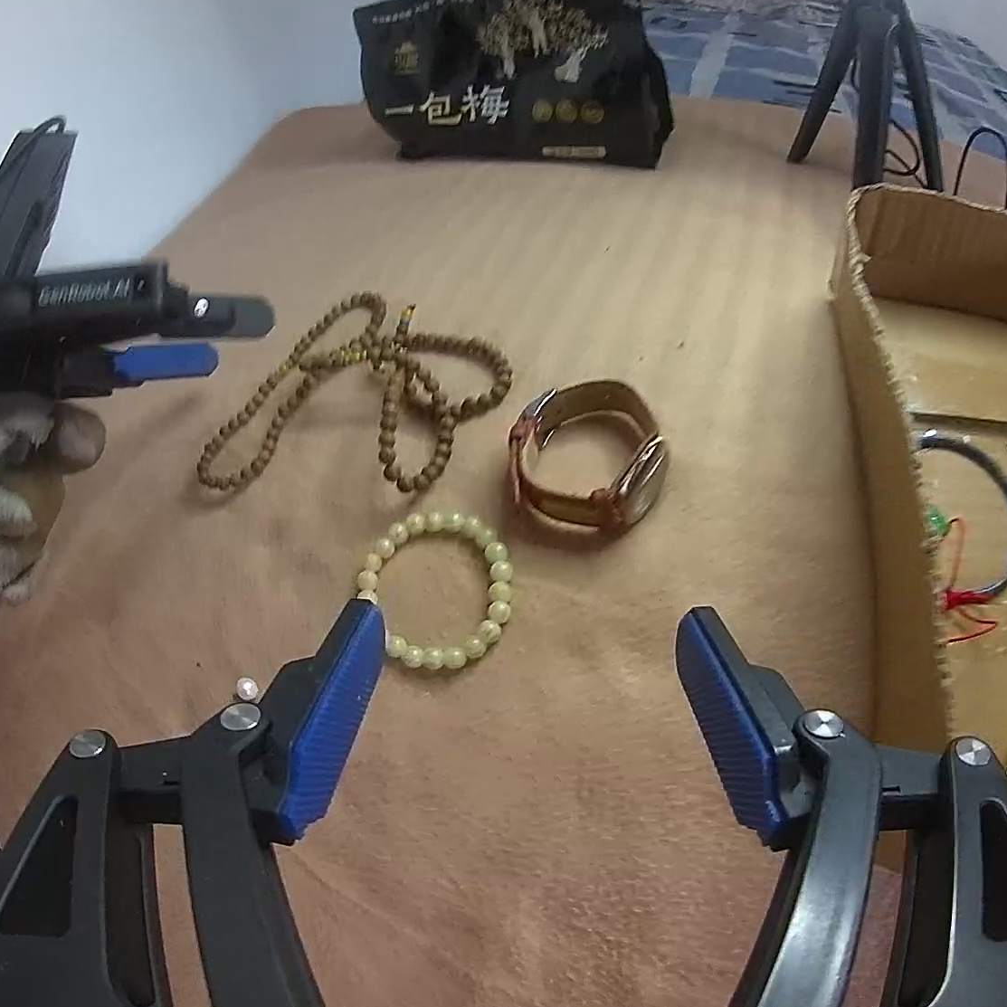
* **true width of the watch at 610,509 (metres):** 0.056
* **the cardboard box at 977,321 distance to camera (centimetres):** 20.9
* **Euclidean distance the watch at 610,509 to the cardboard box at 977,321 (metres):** 0.225
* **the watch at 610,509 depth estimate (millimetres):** 184
